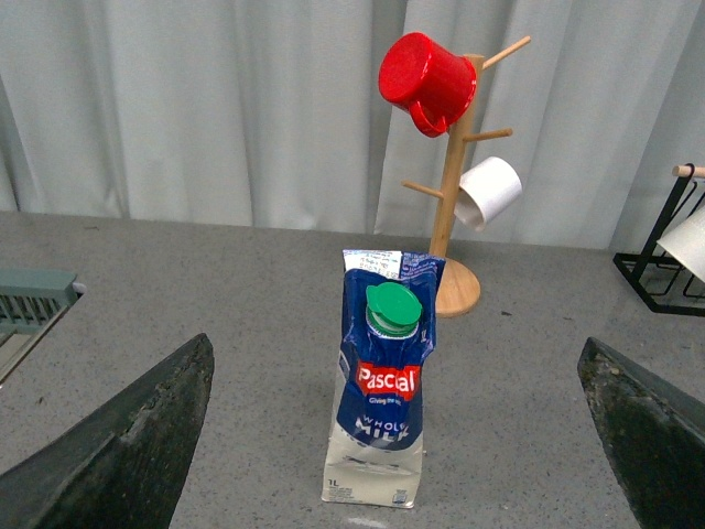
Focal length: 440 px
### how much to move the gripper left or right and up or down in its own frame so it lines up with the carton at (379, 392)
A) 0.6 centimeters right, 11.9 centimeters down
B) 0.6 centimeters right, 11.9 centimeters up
A)

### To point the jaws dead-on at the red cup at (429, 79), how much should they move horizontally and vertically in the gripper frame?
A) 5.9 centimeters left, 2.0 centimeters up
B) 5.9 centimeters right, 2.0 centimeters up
B)

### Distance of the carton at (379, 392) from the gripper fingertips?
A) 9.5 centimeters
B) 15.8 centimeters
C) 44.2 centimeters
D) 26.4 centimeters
B)

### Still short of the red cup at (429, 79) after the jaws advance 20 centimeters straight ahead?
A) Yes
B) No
A)

